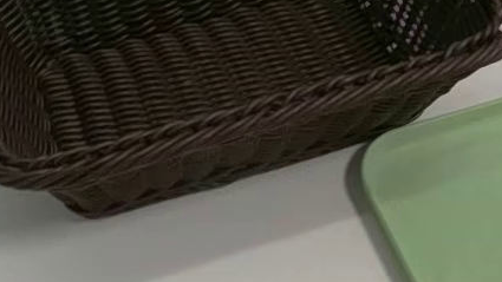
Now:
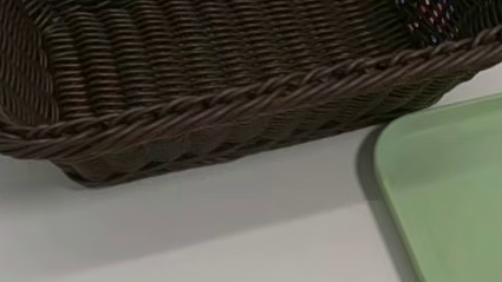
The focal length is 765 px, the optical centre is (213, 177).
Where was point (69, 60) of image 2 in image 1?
[64, 100]
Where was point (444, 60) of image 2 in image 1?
[419, 73]
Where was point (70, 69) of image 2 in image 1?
[66, 107]
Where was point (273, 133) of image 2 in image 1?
[263, 156]
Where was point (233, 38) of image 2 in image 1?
[220, 69]
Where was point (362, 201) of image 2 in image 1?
[352, 216]
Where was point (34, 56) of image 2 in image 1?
[31, 97]
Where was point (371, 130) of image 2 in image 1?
[357, 147]
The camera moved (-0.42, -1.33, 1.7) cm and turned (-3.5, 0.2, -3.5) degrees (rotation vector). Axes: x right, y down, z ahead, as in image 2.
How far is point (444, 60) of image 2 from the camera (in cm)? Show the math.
Same point in image 1: (419, 73)
Lens distortion: small
Corrected for the turn = (419, 73) rotated by (3.5, -0.2, 3.5) degrees = (426, 38)
Disparity in y = 38 - 60 = -22 px
Pixels from centre = 38 - 177 = -139 px
Depth = (focal length * move down - pixels from centre * move ahead) / disparity = (765 * (-1.33) - (-139) * 1.7) / (-22) = (-1017.45 - (-236.3)) / (-22) = -781.15 / (-22) = 35.5 cm
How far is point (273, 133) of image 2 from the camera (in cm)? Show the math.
Same point in image 1: (263, 156)
Lens distortion: small
Corrected for the turn = (263, 156) rotated by (3.5, -0.2, 3.5) degrees = (263, 112)
Disparity in y = 112 - 133 = -21 px
Pixels from centre = 112 - 177 = -65 px
Depth = (focal length * move down - pixels from centre * move ahead) / disparity = (765 * (-1.33) - (-65) * 1.7) / (-21) = (-1017.45 - (-110.5)) / (-21) = -906.95 / (-21) = 43.2 cm
